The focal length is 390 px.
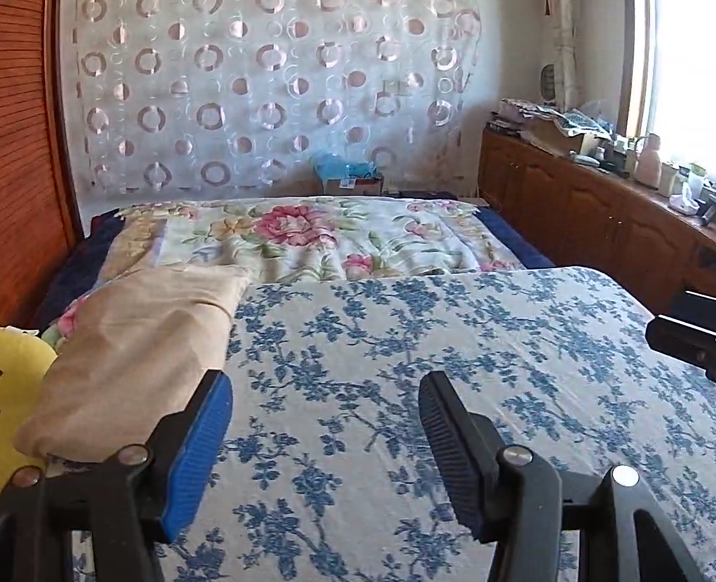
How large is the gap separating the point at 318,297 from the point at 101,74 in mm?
1976

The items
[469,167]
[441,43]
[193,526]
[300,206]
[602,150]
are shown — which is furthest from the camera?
[469,167]

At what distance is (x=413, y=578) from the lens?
0.183m

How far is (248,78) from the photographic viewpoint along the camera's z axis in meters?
1.712

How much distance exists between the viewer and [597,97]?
164.2 centimetres

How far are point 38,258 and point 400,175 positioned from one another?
1819 mm

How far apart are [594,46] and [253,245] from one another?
2061 millimetres

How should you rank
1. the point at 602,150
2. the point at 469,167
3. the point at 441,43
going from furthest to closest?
the point at 469,167, the point at 441,43, the point at 602,150

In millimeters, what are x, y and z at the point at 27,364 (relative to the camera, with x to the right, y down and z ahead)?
(-450, 107, 387)

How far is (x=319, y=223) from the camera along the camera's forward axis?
4.126ft

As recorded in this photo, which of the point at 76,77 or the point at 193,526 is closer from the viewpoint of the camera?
the point at 193,526

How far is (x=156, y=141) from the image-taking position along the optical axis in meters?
1.740

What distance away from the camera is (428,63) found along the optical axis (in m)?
1.845

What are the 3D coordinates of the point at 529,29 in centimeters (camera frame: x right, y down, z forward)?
(110.9, -160.4, 186.4)

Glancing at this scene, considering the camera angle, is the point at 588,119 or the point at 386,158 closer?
the point at 588,119

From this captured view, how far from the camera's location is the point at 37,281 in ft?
2.614

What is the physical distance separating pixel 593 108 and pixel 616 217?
2.666ft

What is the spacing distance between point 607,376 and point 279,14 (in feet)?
6.624

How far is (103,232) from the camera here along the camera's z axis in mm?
1017

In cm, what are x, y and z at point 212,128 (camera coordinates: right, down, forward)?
(-74.3, -84.0, 179.3)

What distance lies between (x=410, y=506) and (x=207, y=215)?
123.5cm

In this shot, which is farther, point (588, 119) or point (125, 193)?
point (125, 193)

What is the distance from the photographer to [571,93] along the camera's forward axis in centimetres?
174.5
